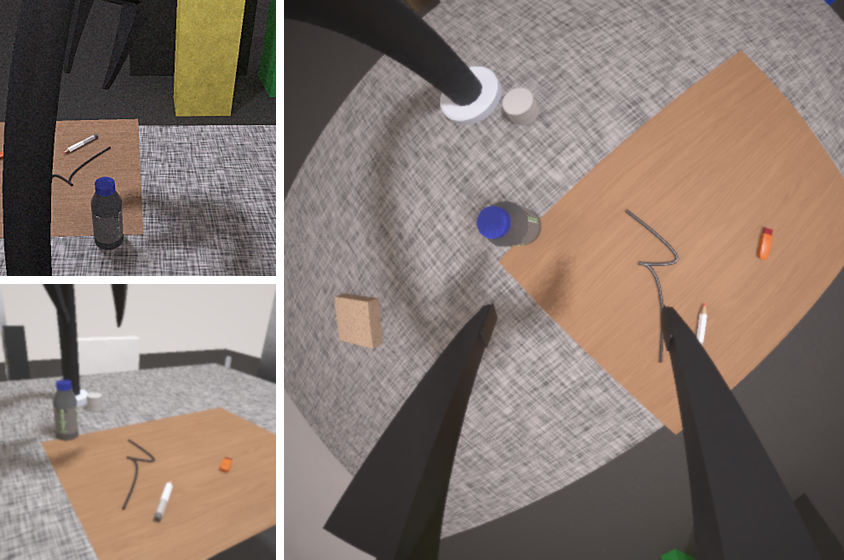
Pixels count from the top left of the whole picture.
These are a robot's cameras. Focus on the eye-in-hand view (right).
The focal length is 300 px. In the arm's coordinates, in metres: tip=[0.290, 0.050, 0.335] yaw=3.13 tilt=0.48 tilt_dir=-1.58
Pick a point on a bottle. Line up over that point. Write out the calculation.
Bottle: pixel (508, 224)
Going straight down, the gripper lands at: (590, 267)
Gap right in the picture ≈ -0.074 m
Gap up in the picture ≈ 0.050 m
Picture right, in the arm's axes = (cos(yaw), sin(yaw)) = (cos(3.13), sin(3.13)) = (-1.000, 0.012)
Picture up, in the arm's axes = (-sin(yaw), cos(yaw)) = (-0.012, -1.000)
Move = gap right × picture right + gap up × picture up = -0.074 × (-1.000, 0.012) + 0.050 × (-0.012, -1.000) = (0.073, -0.051) m
Goal = tip + move = (0.290, 0.050) + (0.073, -0.051) = (0.363, -0.001) m
Length of the move = √(0.073² + (-0.051)²) = 0.089 m
Lined up already (within 0.02 m)? 0.089 ≥ 0.02, so no
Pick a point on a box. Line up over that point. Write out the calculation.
Box: pixel (359, 320)
Going straight down, the gripper lands at: (590, 267)
Gap right in the picture ≈ -0.368 m
Gap up in the picture ≈ -0.078 m
Picture right, in the arm's axes = (cos(yaw), sin(yaw)) = (cos(3.13), sin(3.13)) = (-1.000, 0.012)
Picture up, in the arm's axes = (-sin(yaw), cos(yaw)) = (-0.012, -1.000)
Move = gap right × picture right + gap up × picture up = -0.368 × (-1.000, 0.012) + (-0.078) × (-0.012, -1.000) = (0.369, 0.074) m
Goal = tip + move = (0.290, 0.050) + (0.369, 0.074) = (0.659, 0.124) m
Length of the move = √(0.369² + 0.074²) = 0.376 m
Lined up already (within 0.02 m)? 0.376 ≥ 0.02, so no
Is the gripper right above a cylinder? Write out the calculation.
Cylinder: pixel (520, 106)
Going straight down, the gripper lands at: (590, 267)
Gap right in the picture ≈ -0.086 m
Gap up in the picture ≈ 0.203 m
Picture right, in the arm's axes = (cos(yaw), sin(yaw)) = (cos(3.13), sin(3.13)) = (-1.000, 0.012)
Picture up, in the arm's axes = (-sin(yaw), cos(yaw)) = (-0.012, -1.000)
Move = gap right × picture right + gap up × picture up = -0.086 × (-1.000, 0.012) + 0.203 × (-0.012, -1.000) = (0.084, -0.204) m
Goal = tip + move = (0.290, 0.050) + (0.084, -0.204) = (0.374, -0.154) m
Length of the move = √(0.084² + (-0.204)²) = 0.221 m
Lined up (within 0.02 m)? 0.221 ≥ 0.02, so no
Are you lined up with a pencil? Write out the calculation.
Pencil: pixel (702, 324)
Going straight down, the gripper lands at: (590, 267)
Gap right in the picture ≈ 0.148 m
Gap up in the picture ≈ -0.075 m
Picture right, in the arm's axes = (cos(yaw), sin(yaw)) = (cos(3.13), sin(3.13)) = (-1.000, 0.012)
Picture up, in the arm's axes = (-sin(yaw), cos(yaw)) = (-0.012, -1.000)
Move = gap right × picture right + gap up × picture up = 0.148 × (-1.000, 0.012) + (-0.075) × (-0.012, -1.000) = (-0.147, 0.077) m
Goal = tip + move = (0.290, 0.050) + (-0.147, 0.077) = (0.143, 0.127) m
Length of the move = √((-0.147)² + 0.077²) = 0.166 m
Lined up (within 0.02 m)? 0.166 ≥ 0.02, so no
